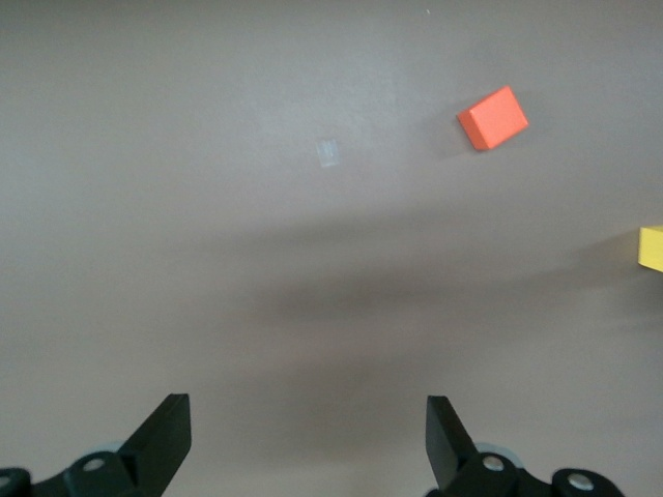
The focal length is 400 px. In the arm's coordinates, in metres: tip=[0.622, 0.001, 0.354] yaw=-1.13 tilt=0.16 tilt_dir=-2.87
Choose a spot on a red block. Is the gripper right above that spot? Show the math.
Red block: pixel (495, 118)
Spot straight below the gripper: (333, 233)
Offset right in the image ≈ 0.181 m
Offset up in the image ≈ 0.133 m
Image right, in the arm's axes = (cos(yaw), sin(yaw)) = (cos(-1.13), sin(-1.13)) = (0.427, -0.904)
Image up, in the arm's axes = (-sin(yaw), cos(yaw)) = (0.904, 0.427)
Move = offset right × image right + offset up × image up = 0.181 × (0.427, -0.904) + 0.133 × (0.904, 0.427) = (0.198, -0.107) m
Target = tip + move = (0.622, 0.001) + (0.198, -0.107) = (0.820, -0.106) m
Length of the move = √(0.198² + (-0.107)²) = 0.225 m
Lined up (within 0.02 m)? 0.225 ≥ 0.02, so no
